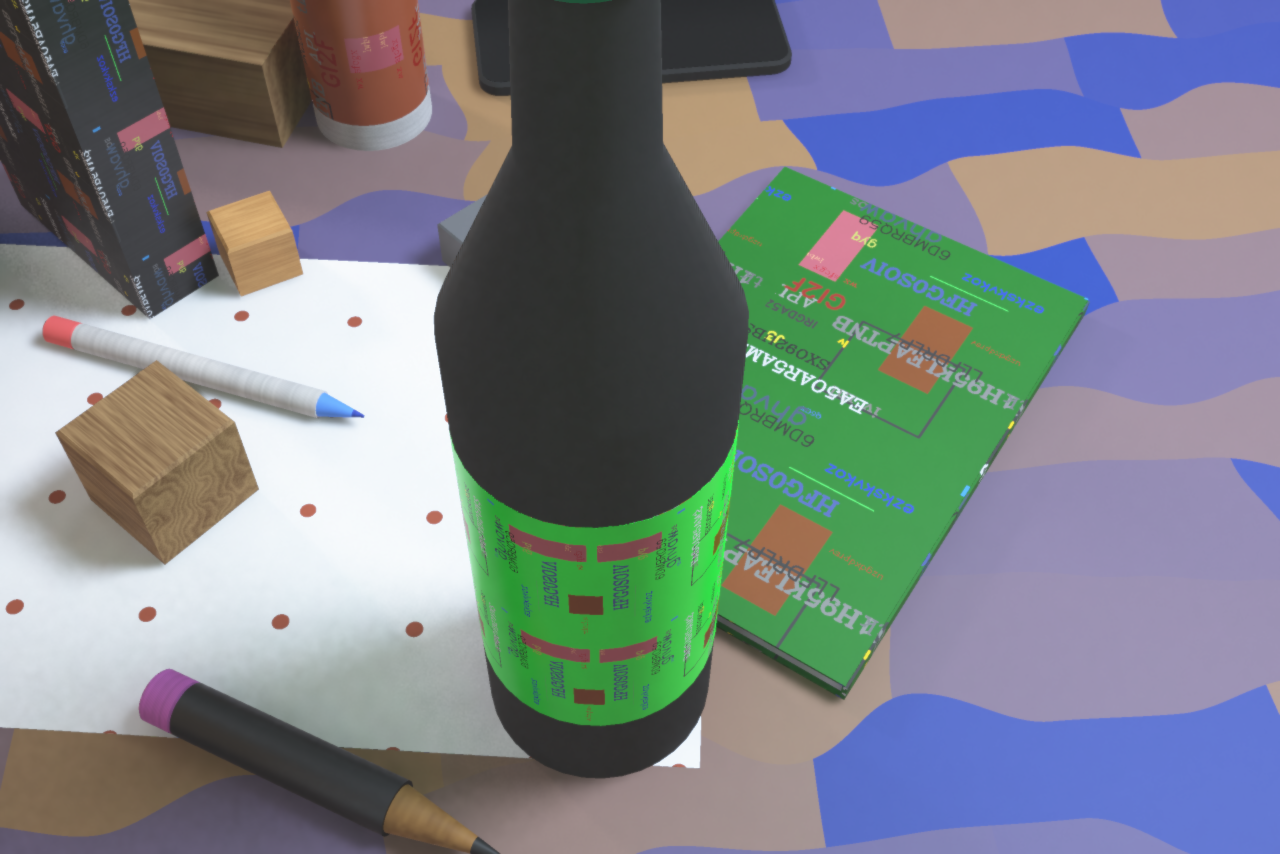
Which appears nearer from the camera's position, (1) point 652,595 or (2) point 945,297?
(1) point 652,595

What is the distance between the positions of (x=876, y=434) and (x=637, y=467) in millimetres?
232

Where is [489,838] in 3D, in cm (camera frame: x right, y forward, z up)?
(-4.8, 44.3, -13.3)

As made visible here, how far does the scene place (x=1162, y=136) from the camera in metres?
0.657

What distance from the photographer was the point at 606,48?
25.4 cm

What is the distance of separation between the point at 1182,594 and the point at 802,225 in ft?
0.724

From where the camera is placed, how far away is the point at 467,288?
309 mm

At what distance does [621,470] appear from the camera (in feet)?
1.047

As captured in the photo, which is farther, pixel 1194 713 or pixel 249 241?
pixel 249 241

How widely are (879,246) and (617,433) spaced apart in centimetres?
31.7

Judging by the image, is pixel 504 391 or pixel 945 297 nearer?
pixel 504 391

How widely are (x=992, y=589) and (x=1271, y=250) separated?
0.232m

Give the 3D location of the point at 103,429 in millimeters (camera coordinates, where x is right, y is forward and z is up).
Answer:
(-190, 486, -1)

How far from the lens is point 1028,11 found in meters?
0.717

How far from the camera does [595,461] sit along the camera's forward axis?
315mm

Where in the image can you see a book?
(864, 414)

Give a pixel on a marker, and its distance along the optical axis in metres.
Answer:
(196,369), 0.548 metres

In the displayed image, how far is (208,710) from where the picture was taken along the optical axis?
44.8 centimetres

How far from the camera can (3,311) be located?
579 mm
